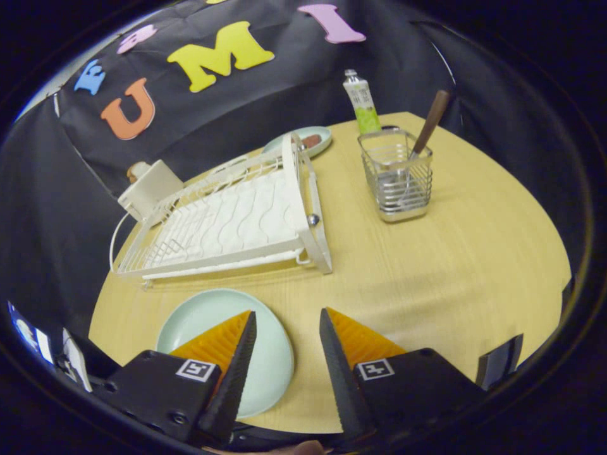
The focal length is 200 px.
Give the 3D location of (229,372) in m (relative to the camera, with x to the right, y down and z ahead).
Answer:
(-0.032, 0.075, 0.063)

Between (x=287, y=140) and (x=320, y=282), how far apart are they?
0.688 feet

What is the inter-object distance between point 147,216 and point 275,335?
57.4 centimetres

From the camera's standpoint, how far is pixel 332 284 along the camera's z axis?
225 mm

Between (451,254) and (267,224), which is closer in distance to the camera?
(451,254)

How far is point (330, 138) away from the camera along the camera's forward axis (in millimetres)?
481

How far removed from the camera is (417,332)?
0.15m

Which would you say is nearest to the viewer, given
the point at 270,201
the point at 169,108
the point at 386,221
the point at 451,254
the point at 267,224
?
the point at 451,254

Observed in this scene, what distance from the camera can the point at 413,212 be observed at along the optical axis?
242mm

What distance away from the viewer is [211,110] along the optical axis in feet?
2.00

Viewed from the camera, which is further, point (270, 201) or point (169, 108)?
point (169, 108)

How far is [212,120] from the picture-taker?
25.25 inches

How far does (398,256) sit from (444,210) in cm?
11.9

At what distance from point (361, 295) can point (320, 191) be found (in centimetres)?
22.8

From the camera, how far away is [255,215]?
1.187 ft

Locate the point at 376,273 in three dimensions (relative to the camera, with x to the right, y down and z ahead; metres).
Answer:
(0.084, 0.060, 0.217)

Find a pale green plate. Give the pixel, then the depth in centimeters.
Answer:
(208, 316), 23.1 centimeters

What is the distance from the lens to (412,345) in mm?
142
